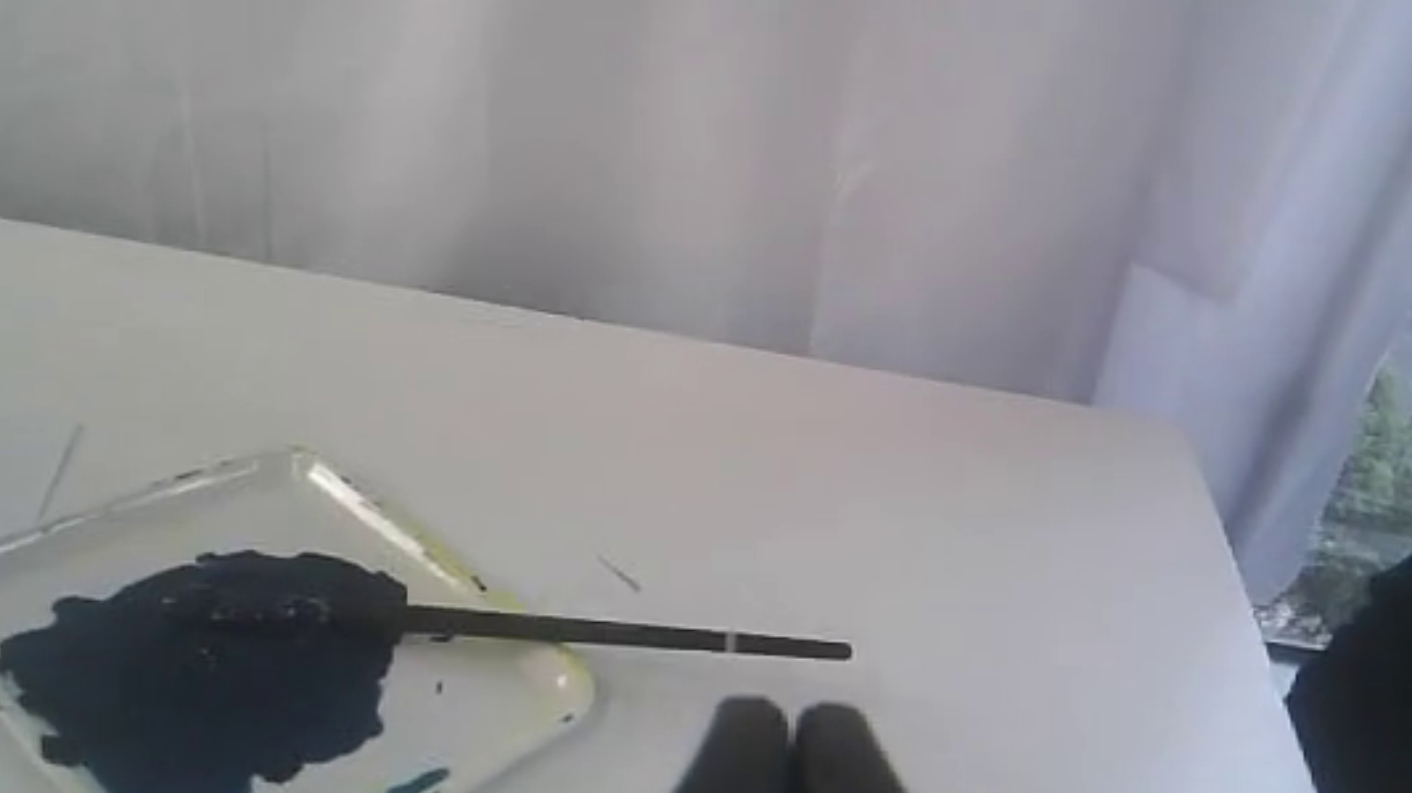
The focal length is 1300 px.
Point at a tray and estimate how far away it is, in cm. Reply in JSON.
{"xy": [506, 693], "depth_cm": 60.0}
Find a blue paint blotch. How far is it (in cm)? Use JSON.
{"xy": [175, 683], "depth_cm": 57.3}
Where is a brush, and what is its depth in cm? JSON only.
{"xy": [588, 630], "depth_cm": 63.5}
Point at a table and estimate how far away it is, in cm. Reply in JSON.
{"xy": [1011, 656], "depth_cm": 67.9}
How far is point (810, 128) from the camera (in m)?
0.864
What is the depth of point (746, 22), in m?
0.829
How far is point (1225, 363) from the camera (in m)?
0.936
